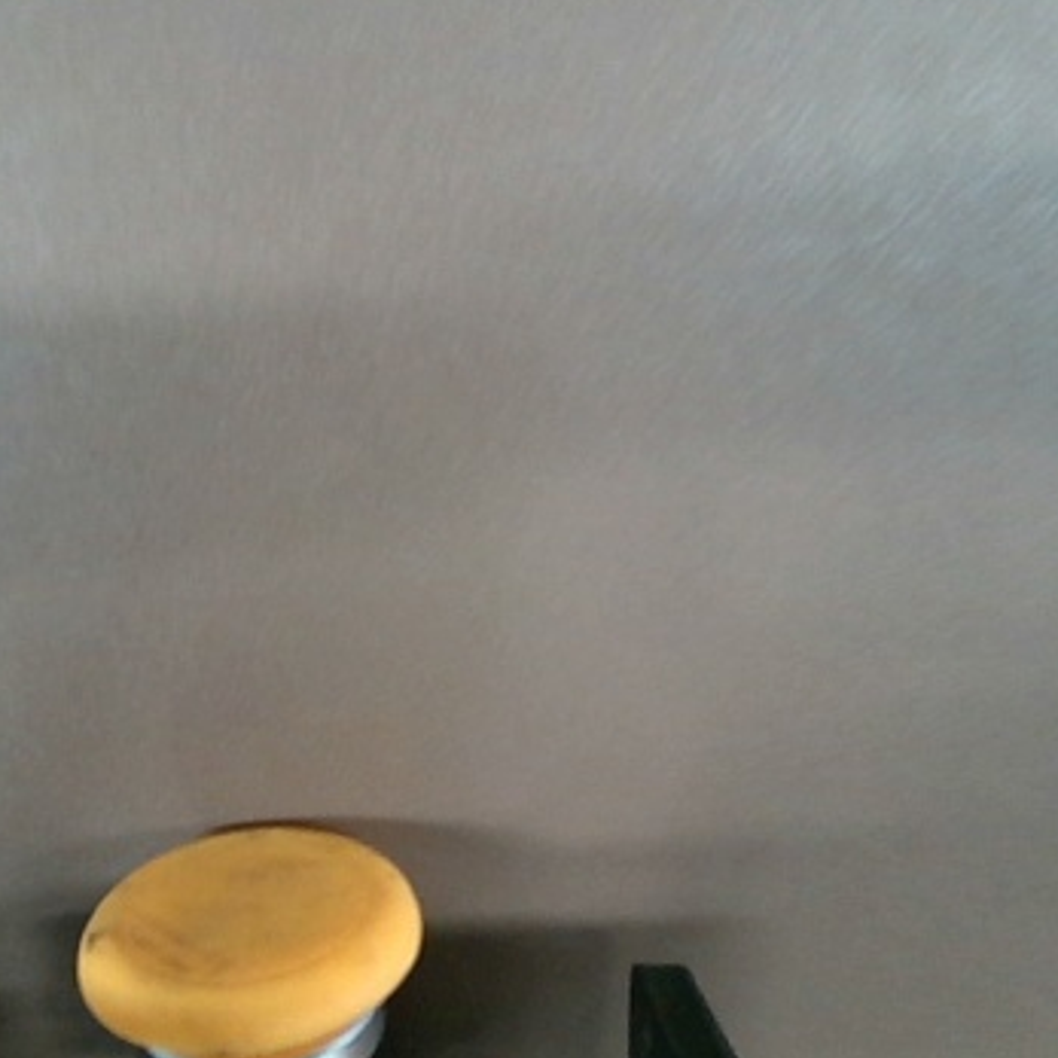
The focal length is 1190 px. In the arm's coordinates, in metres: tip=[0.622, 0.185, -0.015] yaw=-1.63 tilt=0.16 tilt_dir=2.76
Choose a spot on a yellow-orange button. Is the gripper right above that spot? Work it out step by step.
Yellow-orange button: pixel (251, 946)
Spot straight below the gripper: (310, 1002)
Offset right in the image ≈ -0.002 m
Offset up in the image ≈ 0.027 m
Image right, in the arm's axes = (cos(yaw), sin(yaw)) = (cos(-1.63), sin(-1.63)) = (-0.059, -0.998)
Image up, in the arm's axes = (-sin(yaw), cos(yaw)) = (0.998, -0.059)
Move = offset right · image right + offset up · image up = -0.002 · (-0.059, -0.998) + 0.027 · (0.998, -0.059) = (0.027, 0.000) m
Goal = tip + move = (0.622, 0.185) + (0.027, 0.000) = (0.649, 0.185) m
Distance to move = √(0.027² + 0.000²) = 0.027 m
Lined up (within 0.02 m)? 0.027 ≥ 0.02, so no
